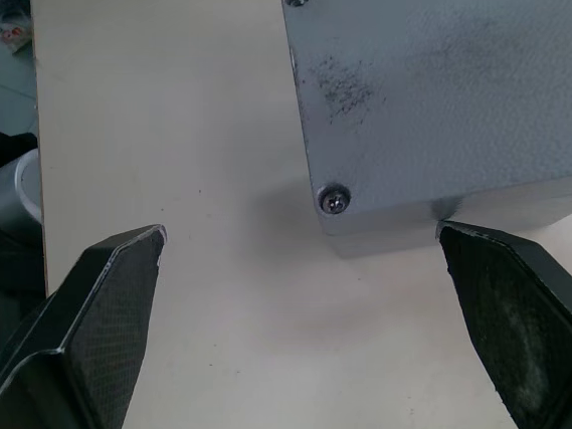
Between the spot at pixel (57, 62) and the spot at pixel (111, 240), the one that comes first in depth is the spot at pixel (111, 240).
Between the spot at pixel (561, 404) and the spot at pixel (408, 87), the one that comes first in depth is the spot at pixel (561, 404).
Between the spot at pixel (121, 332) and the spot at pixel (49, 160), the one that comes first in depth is the spot at pixel (121, 332).
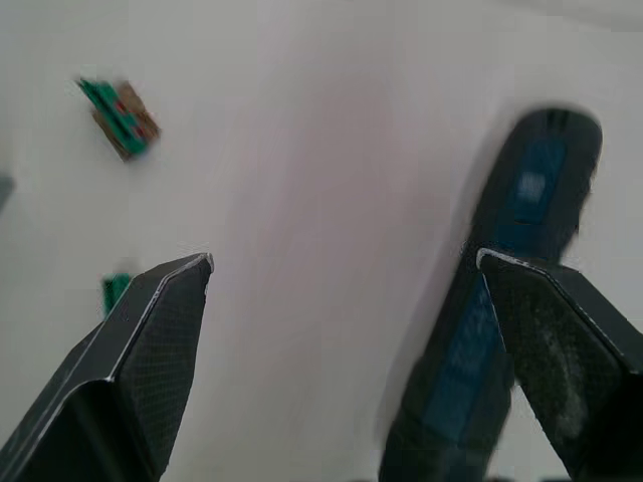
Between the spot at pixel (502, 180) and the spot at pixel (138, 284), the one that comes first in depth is the spot at pixel (138, 284).
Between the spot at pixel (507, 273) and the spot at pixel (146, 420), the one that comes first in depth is the spot at pixel (146, 420).
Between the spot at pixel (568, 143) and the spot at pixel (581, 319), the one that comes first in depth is the spot at pixel (581, 319).
